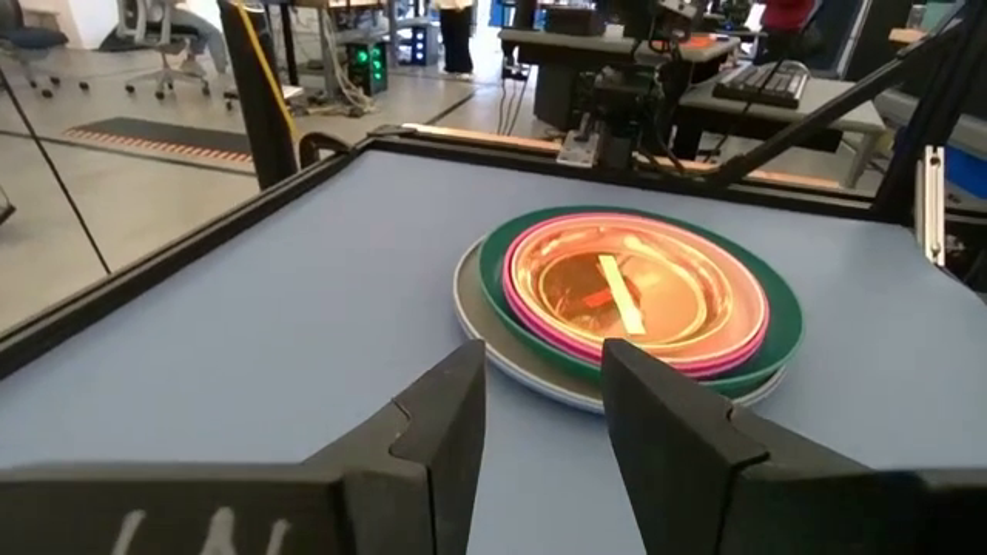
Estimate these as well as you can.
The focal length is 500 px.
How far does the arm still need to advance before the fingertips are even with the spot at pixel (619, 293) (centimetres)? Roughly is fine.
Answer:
Approximately 26 cm.
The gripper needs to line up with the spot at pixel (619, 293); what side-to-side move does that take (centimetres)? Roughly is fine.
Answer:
8 cm right.
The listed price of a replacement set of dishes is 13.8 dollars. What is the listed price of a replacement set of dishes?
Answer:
The listed price is 13.8 dollars.
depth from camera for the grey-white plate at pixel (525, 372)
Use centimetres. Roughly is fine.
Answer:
It's 32 cm away.
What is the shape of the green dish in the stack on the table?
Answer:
Round.
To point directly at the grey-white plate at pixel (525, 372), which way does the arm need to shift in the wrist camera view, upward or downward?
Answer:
Down.
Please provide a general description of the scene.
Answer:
A stack of colourful round dishes rests on a blue-grey tabletop bordered by a black frame, with two dark gripper fingers in the foreground. Behind the table is a workspace containing desks, chairs, cables and electronic equipment.
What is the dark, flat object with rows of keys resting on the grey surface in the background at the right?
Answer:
A computer keyboard.
